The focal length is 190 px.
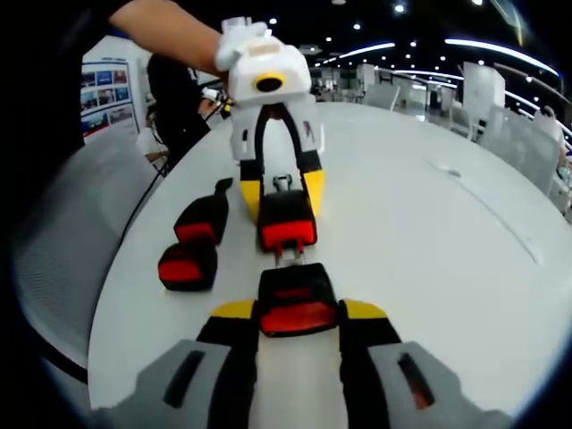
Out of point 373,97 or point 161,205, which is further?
point 373,97

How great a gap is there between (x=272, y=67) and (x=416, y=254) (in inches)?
8.08

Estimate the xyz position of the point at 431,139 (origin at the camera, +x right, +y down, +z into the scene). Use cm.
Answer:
(45.5, -26.0, 45.4)

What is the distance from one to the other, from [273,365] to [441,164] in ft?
1.493

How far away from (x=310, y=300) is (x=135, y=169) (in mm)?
438

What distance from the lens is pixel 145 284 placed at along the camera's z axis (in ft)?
0.483

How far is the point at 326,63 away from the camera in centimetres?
451.2

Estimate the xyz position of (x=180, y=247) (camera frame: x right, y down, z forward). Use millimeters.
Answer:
(-100, 25, 148)

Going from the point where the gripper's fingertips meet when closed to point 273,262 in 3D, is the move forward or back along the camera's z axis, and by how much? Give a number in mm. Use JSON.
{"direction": "forward", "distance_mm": 40}

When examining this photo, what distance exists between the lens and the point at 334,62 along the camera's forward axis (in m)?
4.404

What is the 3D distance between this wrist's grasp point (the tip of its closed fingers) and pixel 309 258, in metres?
0.049

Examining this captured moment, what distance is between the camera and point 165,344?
0.330 feet

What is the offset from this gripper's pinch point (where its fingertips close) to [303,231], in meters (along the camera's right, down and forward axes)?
(0.006, -0.051, 0.036)

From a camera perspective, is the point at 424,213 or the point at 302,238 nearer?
the point at 302,238

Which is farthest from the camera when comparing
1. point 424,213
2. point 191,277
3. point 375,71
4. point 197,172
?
point 375,71

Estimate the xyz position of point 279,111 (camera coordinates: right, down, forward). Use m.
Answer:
(-0.013, -0.111, 0.171)

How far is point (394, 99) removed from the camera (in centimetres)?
100.1

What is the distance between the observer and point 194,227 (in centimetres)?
16.7

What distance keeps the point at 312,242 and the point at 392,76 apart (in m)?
6.564

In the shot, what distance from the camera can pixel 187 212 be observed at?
0.185 metres

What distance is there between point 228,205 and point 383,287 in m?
0.194

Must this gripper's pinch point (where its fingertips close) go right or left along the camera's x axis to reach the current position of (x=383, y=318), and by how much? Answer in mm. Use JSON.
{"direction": "right", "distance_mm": 42}

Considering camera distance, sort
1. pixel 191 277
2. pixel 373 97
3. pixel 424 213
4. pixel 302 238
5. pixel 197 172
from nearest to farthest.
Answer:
pixel 191 277 < pixel 302 238 < pixel 424 213 < pixel 197 172 < pixel 373 97

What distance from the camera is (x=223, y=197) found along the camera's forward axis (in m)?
0.220

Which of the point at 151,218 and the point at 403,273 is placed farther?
the point at 151,218

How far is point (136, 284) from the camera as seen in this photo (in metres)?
0.146

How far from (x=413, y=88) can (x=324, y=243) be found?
6.419 m
